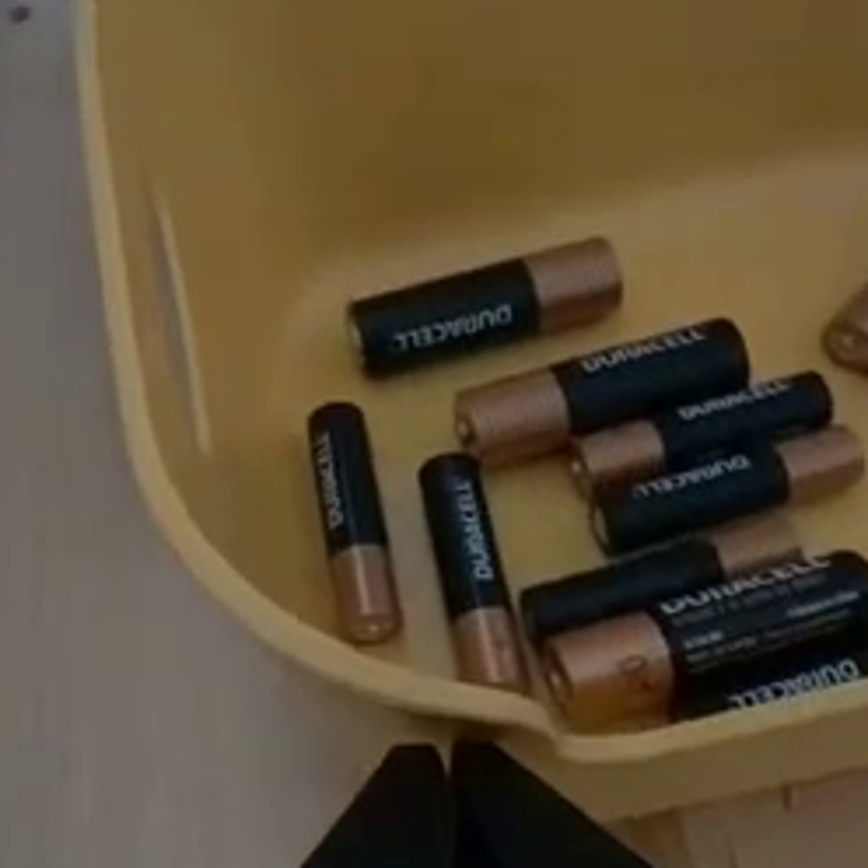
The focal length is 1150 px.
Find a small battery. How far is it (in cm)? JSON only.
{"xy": [519, 414], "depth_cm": 19.0}
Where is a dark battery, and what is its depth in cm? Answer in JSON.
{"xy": [792, 474], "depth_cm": 18.2}
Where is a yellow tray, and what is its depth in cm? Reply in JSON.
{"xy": [379, 117], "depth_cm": 19.9}
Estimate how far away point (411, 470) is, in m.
0.20
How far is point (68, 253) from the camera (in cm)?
24.1
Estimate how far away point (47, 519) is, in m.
0.21
